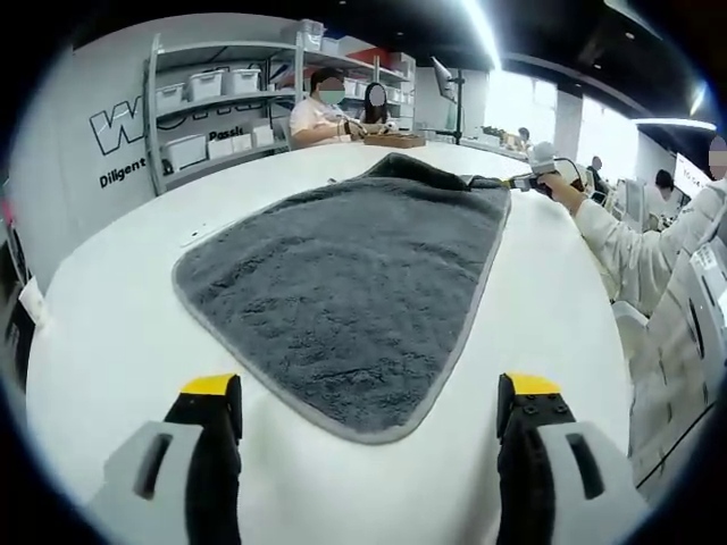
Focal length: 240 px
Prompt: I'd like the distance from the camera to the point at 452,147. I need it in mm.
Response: Approximately 1477 mm

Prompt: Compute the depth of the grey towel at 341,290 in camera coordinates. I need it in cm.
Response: Approximately 20.9 cm

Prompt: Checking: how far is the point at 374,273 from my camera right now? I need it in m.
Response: Approximately 0.230 m

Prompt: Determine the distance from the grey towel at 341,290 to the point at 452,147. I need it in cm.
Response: Approximately 168.7 cm

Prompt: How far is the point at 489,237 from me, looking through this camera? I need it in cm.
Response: Approximately 29.9 cm

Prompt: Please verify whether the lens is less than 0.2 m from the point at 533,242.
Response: No

